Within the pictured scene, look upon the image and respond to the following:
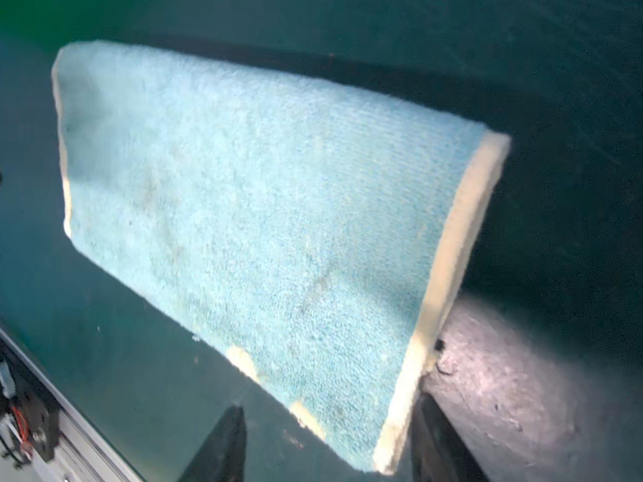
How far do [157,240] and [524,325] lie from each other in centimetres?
18.2

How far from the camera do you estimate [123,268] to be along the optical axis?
0.718 ft

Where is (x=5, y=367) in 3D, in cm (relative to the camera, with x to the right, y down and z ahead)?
(-35.1, 13.1, 37.8)

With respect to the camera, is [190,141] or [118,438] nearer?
[190,141]

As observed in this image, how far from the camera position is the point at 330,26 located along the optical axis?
141 mm

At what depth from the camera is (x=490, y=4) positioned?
4.47 inches

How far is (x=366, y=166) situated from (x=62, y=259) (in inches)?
11.78

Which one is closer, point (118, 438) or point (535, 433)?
point (535, 433)

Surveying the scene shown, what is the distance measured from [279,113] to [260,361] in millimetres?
106

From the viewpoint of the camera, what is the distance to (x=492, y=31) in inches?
4.50

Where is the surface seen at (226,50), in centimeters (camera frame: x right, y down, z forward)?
(-4.8, -9.0, 16.9)

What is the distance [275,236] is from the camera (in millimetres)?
147

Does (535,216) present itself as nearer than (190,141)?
Yes

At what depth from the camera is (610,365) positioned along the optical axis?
0.114 metres

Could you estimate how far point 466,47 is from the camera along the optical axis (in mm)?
119

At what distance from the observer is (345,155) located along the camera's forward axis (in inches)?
4.90

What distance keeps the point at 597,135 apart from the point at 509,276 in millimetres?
49

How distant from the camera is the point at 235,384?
0.206 meters

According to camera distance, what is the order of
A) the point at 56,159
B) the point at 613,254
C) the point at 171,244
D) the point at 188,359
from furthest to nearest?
the point at 56,159
the point at 188,359
the point at 171,244
the point at 613,254

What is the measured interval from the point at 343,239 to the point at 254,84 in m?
0.073

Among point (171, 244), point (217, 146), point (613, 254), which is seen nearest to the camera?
point (613, 254)

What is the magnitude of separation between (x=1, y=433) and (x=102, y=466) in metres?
0.199

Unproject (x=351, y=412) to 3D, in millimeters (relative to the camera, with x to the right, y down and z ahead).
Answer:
(12, 64, 140)
